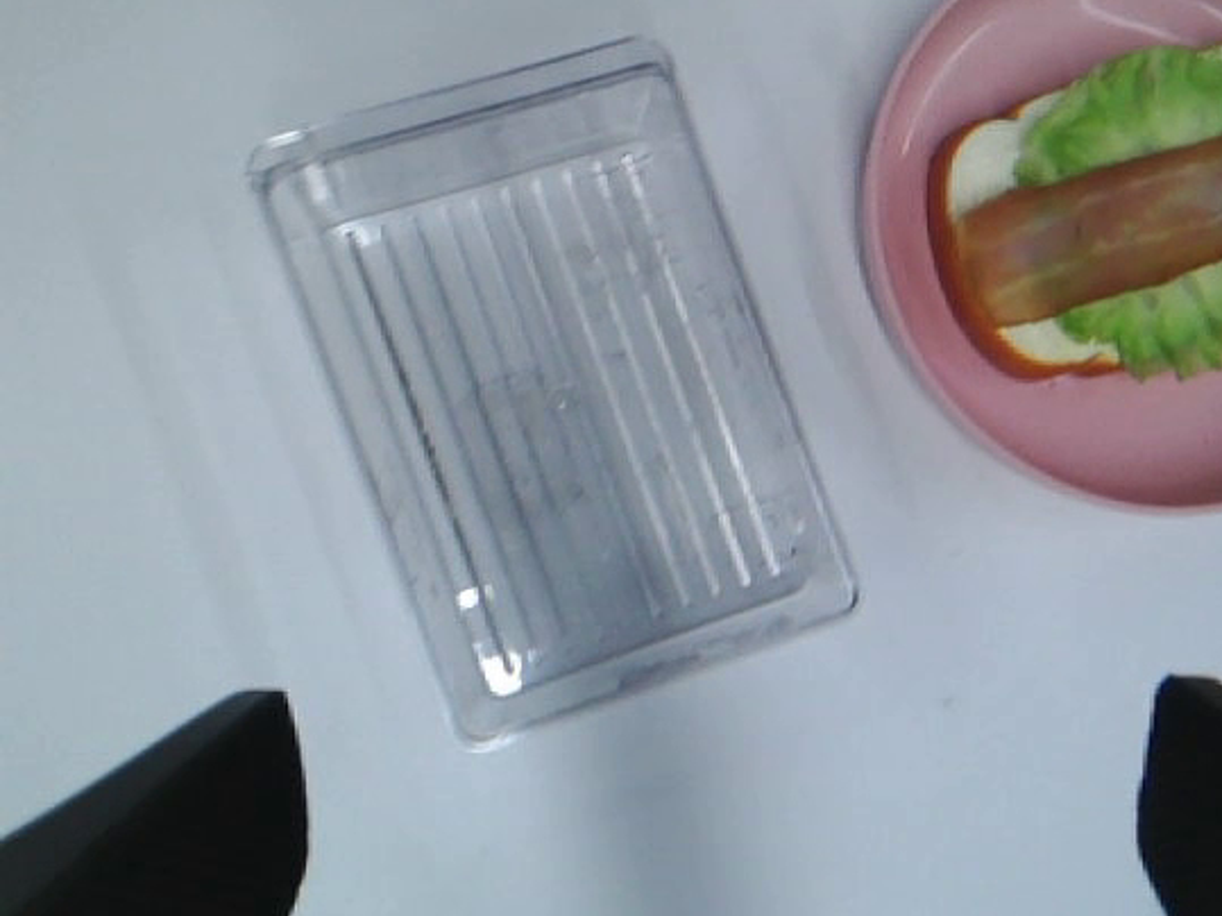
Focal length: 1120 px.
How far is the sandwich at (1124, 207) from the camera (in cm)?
38.8
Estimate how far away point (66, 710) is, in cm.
36.2
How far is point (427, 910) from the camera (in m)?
0.37
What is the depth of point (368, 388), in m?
0.38
